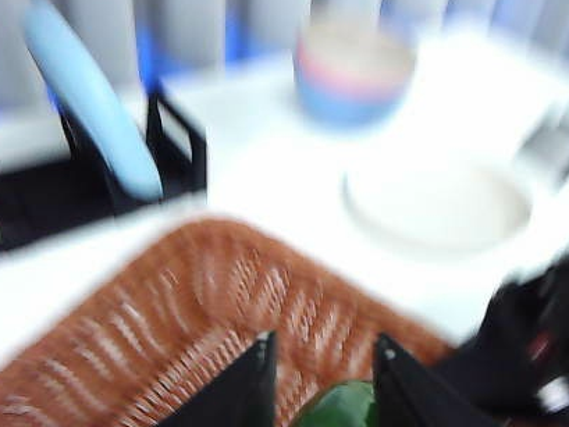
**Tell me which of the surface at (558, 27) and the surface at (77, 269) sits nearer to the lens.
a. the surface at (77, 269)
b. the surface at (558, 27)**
a

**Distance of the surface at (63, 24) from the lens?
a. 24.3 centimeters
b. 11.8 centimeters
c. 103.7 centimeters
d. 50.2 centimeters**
d

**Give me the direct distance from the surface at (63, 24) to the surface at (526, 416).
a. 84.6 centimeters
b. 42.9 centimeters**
b

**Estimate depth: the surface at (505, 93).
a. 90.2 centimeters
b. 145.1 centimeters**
a

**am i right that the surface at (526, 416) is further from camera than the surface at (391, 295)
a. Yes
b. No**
b

